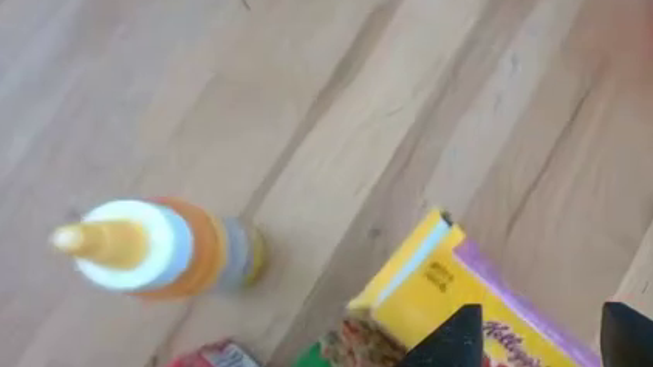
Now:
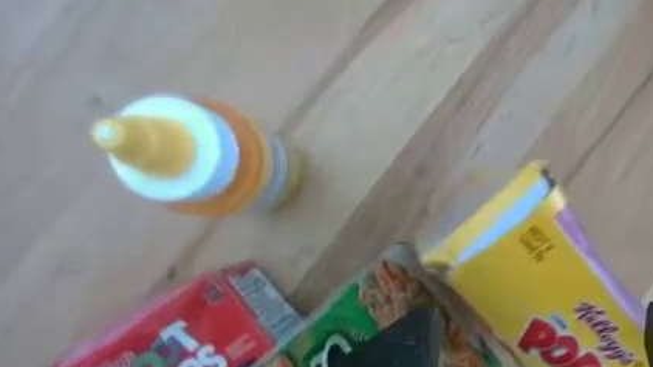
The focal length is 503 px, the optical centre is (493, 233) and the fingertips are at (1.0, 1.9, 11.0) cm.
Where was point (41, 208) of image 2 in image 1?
[27, 319]
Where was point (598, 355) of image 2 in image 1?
[509, 365]
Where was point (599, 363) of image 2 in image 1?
out of view
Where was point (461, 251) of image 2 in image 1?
[379, 294]
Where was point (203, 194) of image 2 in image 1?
[163, 279]
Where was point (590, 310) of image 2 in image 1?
[495, 327]
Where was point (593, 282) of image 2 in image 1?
[495, 302]
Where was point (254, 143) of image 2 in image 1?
[208, 228]
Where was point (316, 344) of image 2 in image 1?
out of view
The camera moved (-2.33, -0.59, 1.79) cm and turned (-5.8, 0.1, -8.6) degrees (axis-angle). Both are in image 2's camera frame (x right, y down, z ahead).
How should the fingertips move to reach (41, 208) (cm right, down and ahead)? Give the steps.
In image 1: (27, 319)
Lens distortion: small
Without the rotation = (27, 319) rotated by (5.8, -0.1, 8.6) degrees = (24, 197)
Shift in x = 24 − 41 = -17 px
Pixels from centre = 24 − 493 = -469 px
Depth = (focal length × move right − pixels from centre × move ahead) / shift = (503 × (-2.33) − (-469) × 1.79) / (-17) = (-1171.99 − (-839.51)) / (-17) = -332.48 / (-17) = 19.6 cm
Right of the camera ≈ -17.9 cm
Down from the camera ≈ -1.0 cm
Offset = (right, down, depth) − fingertips = (-17.9, -1.0, 19.6) − (1.0, 1.9, 11.0) = (-18.9, -2.9, 8.6) cm
If I closed now, would that point be between the fingertips? no
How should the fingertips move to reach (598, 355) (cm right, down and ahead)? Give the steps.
In image 1: (509, 365)
Lens distortion: small
Without the rotation = (509, 365) rotated by (5.8, -0.1, 8.6) degrees = (492, 313)
Shift in x = 492 − 598 = -106 px
Pixels from centre = 492 − 493 = -1 px
Depth = (focal length × move right − pixels from centre × move ahead) / shift = (503 × (-2.33) − (-1) × 1.79) / (-106) = (-1171.99 − (-1.79)) / (-106) = -1170.2 / (-106) = 11.0 cm
Right of the camera = (x − centre x) × depth / focal length = (598 − 493) × 11.0 / 503 = 2.3 cm
Down from the camera = (y − centre y) × depth / focal length = (355 − 233) × 11.0 / 503 = 2.7 cm
Offset = (right, down, depth) − fingertips = (2.3, 2.7, 11.0) − (1.0, 1.9, 11.0) = (1.3, 0.8, 0.0) cm
If I closed now, would that point be between the fingertips? yes
